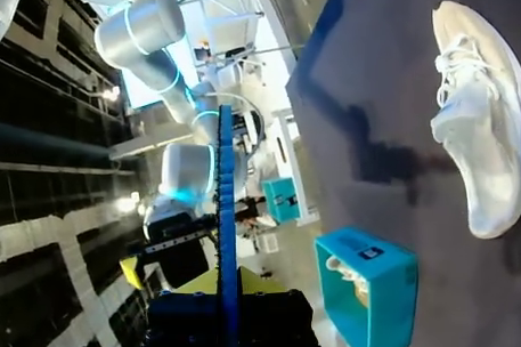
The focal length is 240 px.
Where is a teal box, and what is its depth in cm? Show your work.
Position in the image: (279, 192)
Edges: (277, 179), (286, 221)
Span in the image = √((286 − 277)² + (221 − 179)²) = 43 px
Physical span ≈ 29.2 cm
Distance from the camera = focal length × physical span / span in the image = 240 × 29.2 / 43 = 163.0 cm
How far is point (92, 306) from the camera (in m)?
4.346
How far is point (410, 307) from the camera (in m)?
0.385
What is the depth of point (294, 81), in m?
0.941
